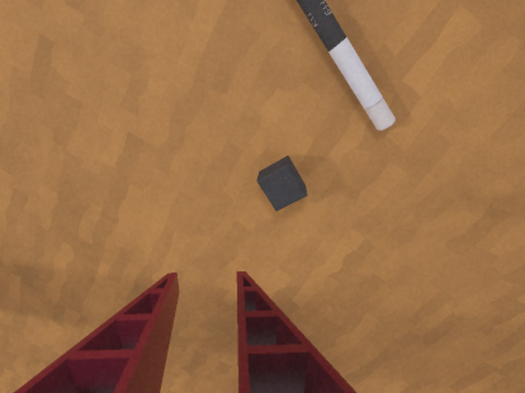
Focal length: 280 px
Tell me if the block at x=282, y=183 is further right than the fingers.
Yes
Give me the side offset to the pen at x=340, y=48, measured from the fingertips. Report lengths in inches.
2.4 in to the right, roughly.
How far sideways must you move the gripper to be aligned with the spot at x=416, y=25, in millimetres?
Probably 97 mm to the right.
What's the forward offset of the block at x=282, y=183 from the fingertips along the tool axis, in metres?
Roughly 0.070 m.
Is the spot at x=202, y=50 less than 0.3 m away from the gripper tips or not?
Yes
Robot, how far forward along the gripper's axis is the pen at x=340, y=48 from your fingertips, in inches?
Looks like 2.8 in.
